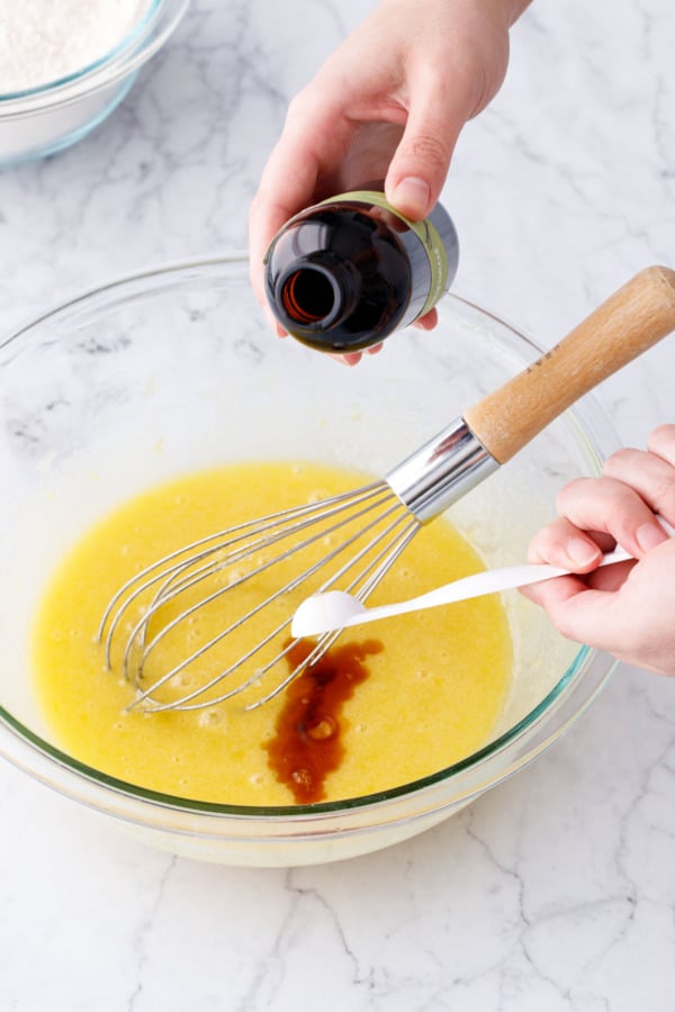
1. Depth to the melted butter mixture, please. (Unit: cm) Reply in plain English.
81.4 cm or so.
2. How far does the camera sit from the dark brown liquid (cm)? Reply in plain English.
Roughly 81.5 cm from the viewpoint.
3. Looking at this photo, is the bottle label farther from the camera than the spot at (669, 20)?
No
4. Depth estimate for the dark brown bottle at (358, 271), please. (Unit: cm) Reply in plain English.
Somewhere near 68.6 cm.
